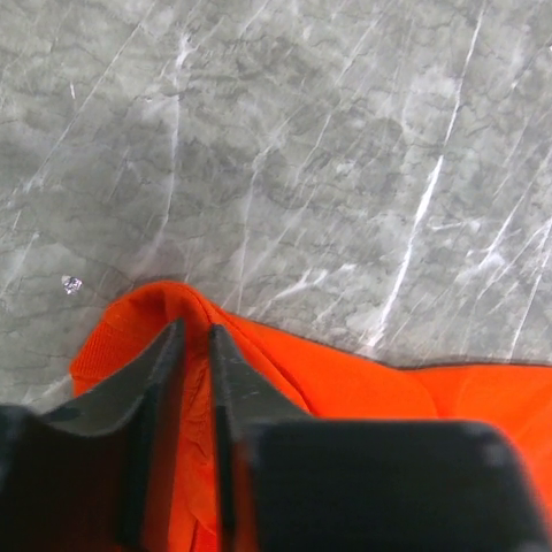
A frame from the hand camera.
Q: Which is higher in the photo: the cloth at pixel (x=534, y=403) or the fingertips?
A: The fingertips.
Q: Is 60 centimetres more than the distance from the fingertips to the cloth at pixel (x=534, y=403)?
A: Yes.
